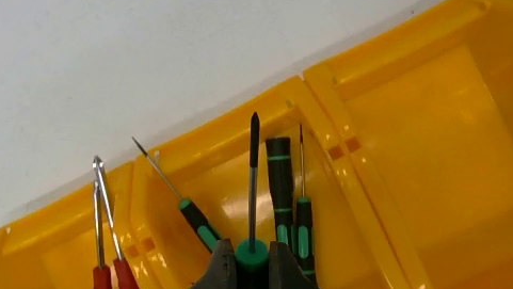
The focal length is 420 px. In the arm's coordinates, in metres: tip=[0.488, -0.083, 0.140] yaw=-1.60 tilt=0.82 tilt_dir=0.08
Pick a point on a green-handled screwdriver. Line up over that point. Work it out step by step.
Green-handled screwdriver: at (305, 211)
Going straight down, the gripper lands at: (251, 253)
Error right in the image ≈ 0.020 m
Error up in the image ≈ 0.004 m
Image right, in the arm's axes = (cos(yaw), sin(yaw)) = (cos(-1.60), sin(-1.60)) = (-0.029, -1.000)
Image up, in the arm's axes = (-sin(yaw), cos(yaw)) = (1.000, -0.029)
Move = error right · image right + error up · image up = 0.020 · (-0.029, -1.000) + 0.004 · (1.000, -0.029) = (0.003, -0.020) m
Goal = tip + move = (0.488, -0.083) + (0.003, -0.020) = (0.491, -0.103) m
Distance to move = √(0.003² + (-0.020)²) = 0.02022 m
Lined up before moving (within 0.02 m)? 0.02022 ≥ 0.02, so no
